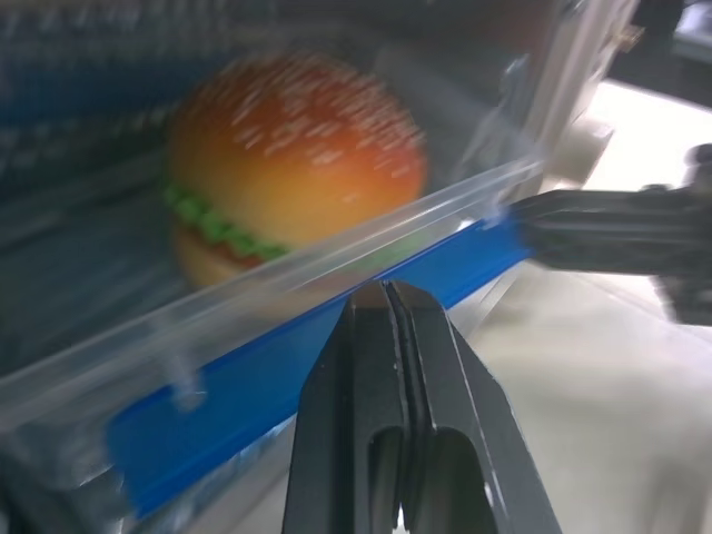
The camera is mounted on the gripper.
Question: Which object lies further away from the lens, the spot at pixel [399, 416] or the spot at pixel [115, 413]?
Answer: The spot at pixel [115, 413].

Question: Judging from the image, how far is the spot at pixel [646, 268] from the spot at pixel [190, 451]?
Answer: 16.3 centimetres.

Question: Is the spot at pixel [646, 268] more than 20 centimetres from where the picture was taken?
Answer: No.

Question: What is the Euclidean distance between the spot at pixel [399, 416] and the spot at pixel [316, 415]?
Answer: 1.2 centimetres.

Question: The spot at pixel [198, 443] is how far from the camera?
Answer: 9.6 centimetres.

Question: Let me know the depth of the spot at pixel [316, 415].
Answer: 6.2 centimetres.

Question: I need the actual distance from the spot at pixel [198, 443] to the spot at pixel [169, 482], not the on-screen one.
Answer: 0.9 centimetres.

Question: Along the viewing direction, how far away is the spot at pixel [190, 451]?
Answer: 9.5 centimetres.

